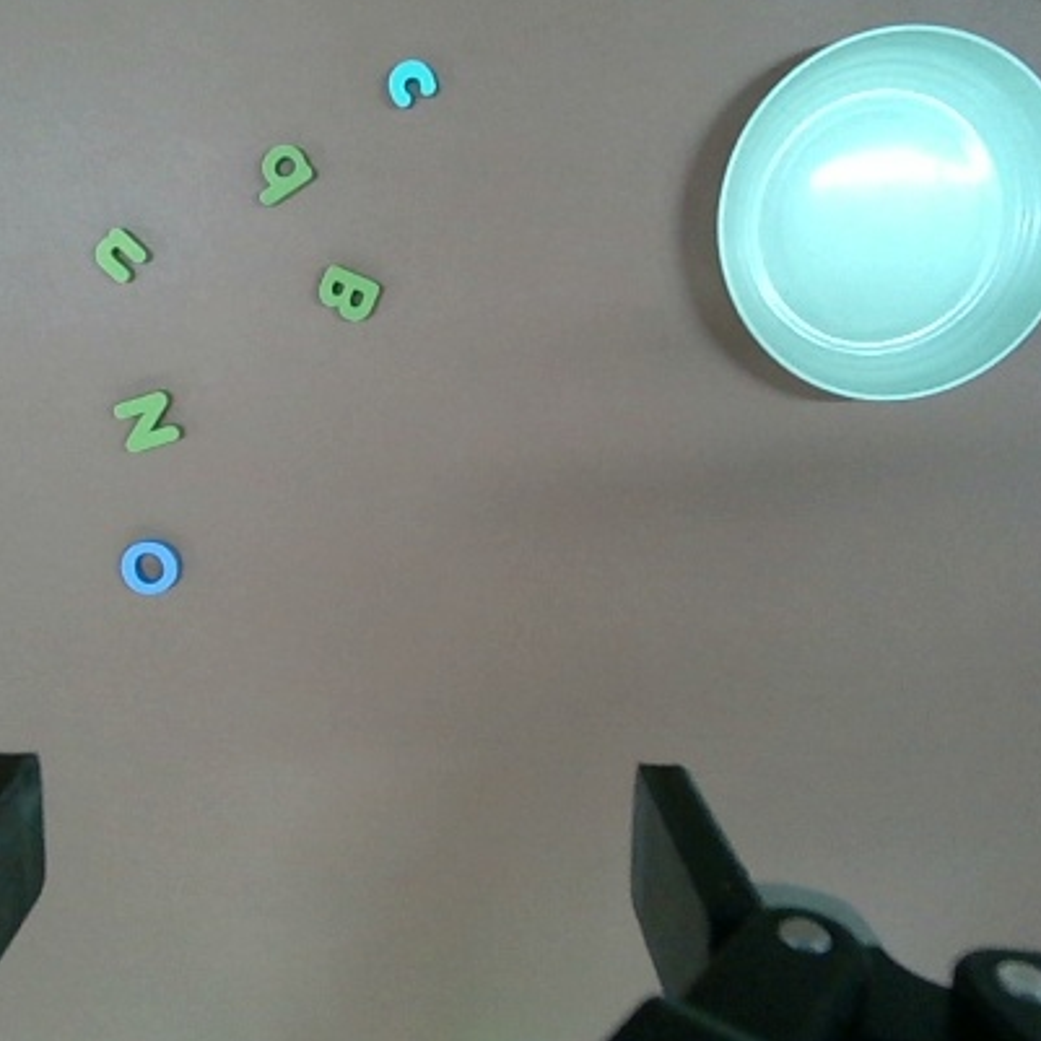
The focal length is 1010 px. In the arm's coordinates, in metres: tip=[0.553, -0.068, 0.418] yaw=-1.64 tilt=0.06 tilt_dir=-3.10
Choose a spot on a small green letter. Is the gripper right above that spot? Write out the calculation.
Small green letter: pixel (351, 292)
Going straight down, the gripper lands at: (380, 434)
Offset right in the picture ≈ -0.015 m
Offset up in the picture ≈ 0.082 m
Picture right, in the arm's axes = (cos(yaw), sin(yaw)) = (cos(-1.64), sin(-1.64)) = (-0.069, -0.998)
Picture up, in the arm's axes = (-sin(yaw), cos(yaw)) = (0.998, -0.069)
Move = offset right × picture right + offset up × picture up = -0.015 × (-0.069, -0.998) + 0.082 × (0.998, -0.069) = (0.083, 0.009) m
Target = tip + move = (0.553, -0.068) + (0.083, 0.009) = (0.636, -0.059) m
Length of the move = √(0.083² + 0.009²) = 0.083 m
Lined up (within 0.02 m)? 0.083 ≥ 0.02, so no
